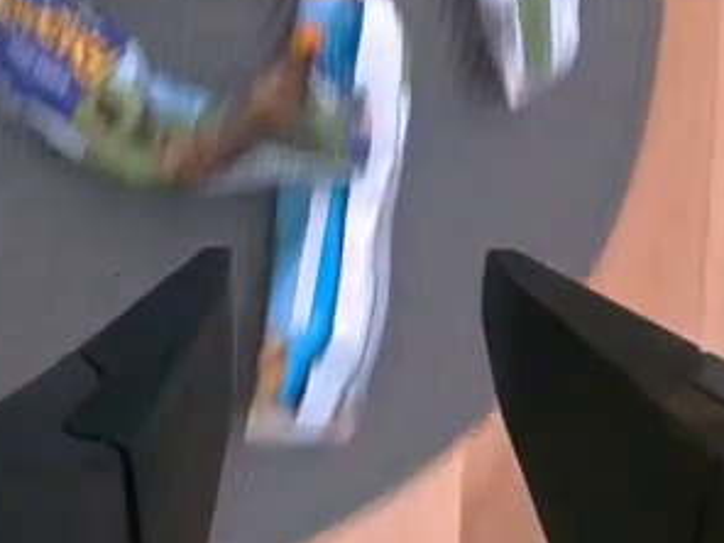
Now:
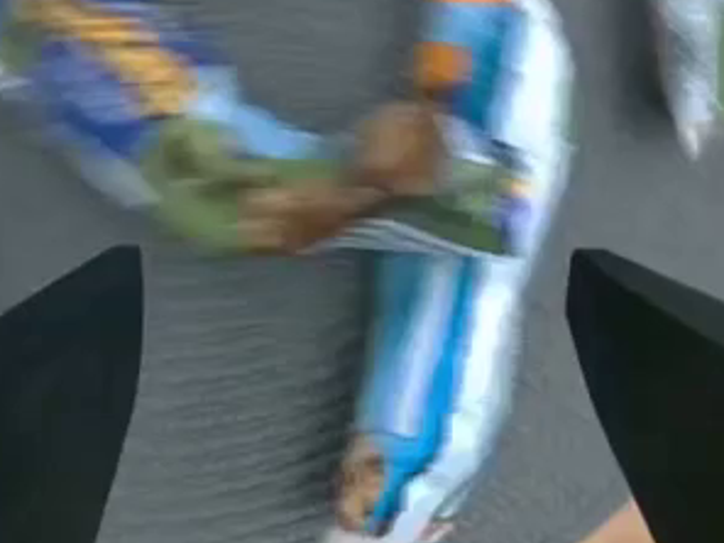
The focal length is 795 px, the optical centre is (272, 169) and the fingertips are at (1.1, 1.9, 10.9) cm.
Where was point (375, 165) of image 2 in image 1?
[259, 111]
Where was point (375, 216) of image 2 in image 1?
[262, 148]
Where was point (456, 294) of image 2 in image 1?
[334, 212]
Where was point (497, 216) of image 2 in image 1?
[355, 142]
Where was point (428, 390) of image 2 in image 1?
[314, 289]
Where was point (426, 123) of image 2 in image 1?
[298, 79]
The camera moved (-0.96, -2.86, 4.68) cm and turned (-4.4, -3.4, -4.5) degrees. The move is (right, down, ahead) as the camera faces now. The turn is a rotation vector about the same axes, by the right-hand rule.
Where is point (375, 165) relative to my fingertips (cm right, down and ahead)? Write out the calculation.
Same point in image 1: (259, 111)
Lens distortion: small
Without the rotation = (259, 111) rotated by (4.4, 3.4, 4.5) degrees = (313, 50)
Shift in y = 50 - 165 = -115 px
Pixels from centre = 50 - 169 = -119 px
Depth = (focal length · move down - pixels from centre · move ahead) / shift = (795 · (-2.86) - (-119) · 4.68) / (-115) = (-2273.7 - (-556.92)) / (-115) = -1716.78 / (-115) = 14.9 cm
Right of the camera = (x - centre x) · depth / focal length = (375 - 272) · 14.9 / 795 = 1.9 cm
Down from the camera = (y - centre y) · depth / focal length = (165 - 169) · 14.9 / 795 = -0.1 cm
From the fingertips = (right, down, depth) - fingertips = (1.9, -0.1, 14.9) - (1.1, 1.9, 10.9) = (0.8, -2.0, 4.0) cm
Is that point where the fingertips would close? no
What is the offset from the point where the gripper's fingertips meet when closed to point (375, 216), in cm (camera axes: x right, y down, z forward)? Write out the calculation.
Same point in image 1: (262, 148)
Lens distortion: small
Without the rotation = (262, 148) rotated by (4.4, 3.4, 4.5) degrees = (313, 88)
Shift in y = 88 - 216 = -128 px
Pixels from centre = 88 - 169 = -81 px
Depth = (focal length · move down - pixels from centre · move ahead) / shift = (795 · (-2.86) - (-81) · 4.68) / (-128) = (-2273.7 - (-379.08)) / (-128) = -1894.62 / (-128) = 14.8 cm
Right of the camera = (x - centre x) · depth / focal length = (375 - 272) · 14.8 / 795 = 1.9 cm
Down from the camera = (y - centre y) · depth / focal length = (216 - 169) · 14.8 / 795 = 0.9 cm
From the fingertips = (right, down, depth) - fingertips = (1.9, 0.9, 14.8) - (1.1, 1.9, 10.9) = (0.8, -1.0, 3.9) cm
Is that point where the fingertips would close? no
